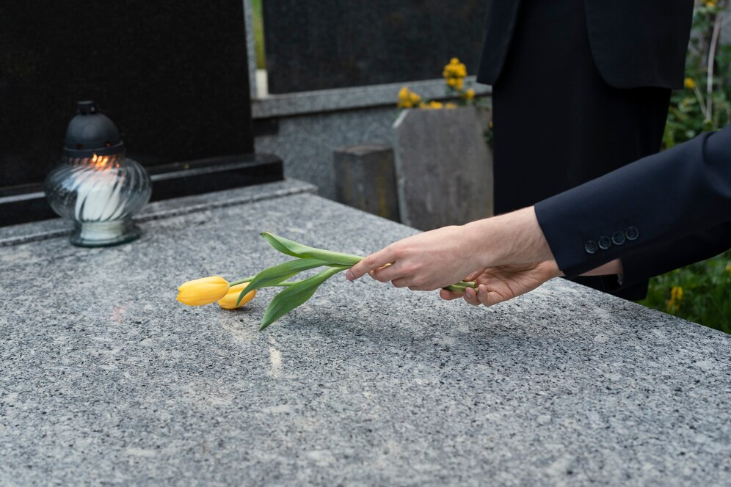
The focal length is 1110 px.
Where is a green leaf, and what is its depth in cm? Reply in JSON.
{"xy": [309, 251], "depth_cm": 123.2}
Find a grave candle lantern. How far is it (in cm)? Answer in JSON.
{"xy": [97, 182], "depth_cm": 158.4}
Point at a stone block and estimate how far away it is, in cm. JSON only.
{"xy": [442, 167], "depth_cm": 256.3}
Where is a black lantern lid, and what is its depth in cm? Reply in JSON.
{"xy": [91, 133], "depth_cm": 155.9}
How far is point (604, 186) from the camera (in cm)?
110.7
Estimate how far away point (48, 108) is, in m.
1.783
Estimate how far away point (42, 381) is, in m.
1.173
